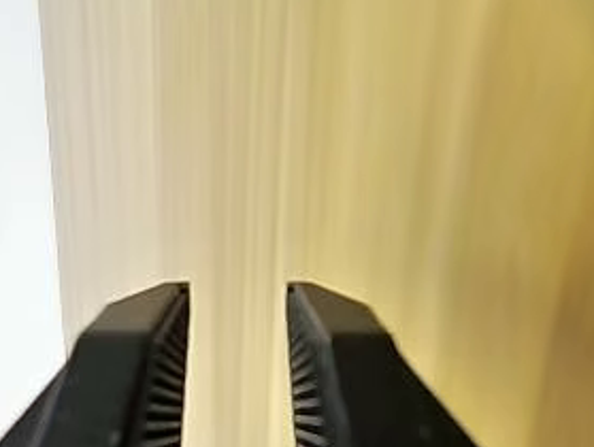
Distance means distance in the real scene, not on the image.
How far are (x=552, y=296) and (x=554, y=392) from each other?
0.60 inches

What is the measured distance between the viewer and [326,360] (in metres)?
0.075

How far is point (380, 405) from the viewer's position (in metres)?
0.069

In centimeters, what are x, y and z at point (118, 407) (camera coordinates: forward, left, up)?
(6.4, 1.8, -1.9)

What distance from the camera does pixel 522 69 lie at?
0.340 ft

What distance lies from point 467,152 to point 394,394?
0.190 ft

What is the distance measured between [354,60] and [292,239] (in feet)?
0.177

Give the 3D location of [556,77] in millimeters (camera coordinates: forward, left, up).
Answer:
(99, -37, 21)

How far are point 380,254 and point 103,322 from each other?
76 mm

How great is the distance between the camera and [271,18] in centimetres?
17.1

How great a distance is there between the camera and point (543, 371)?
0.351ft

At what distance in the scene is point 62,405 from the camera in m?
0.064

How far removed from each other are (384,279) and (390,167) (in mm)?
25

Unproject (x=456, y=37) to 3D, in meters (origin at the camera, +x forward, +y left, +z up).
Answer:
(0.114, -0.027, 0.032)

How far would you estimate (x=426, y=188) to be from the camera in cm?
12.6

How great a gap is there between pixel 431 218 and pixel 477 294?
1.7 centimetres

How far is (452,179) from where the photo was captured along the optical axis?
0.120 meters

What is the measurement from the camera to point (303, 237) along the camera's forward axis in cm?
17.1
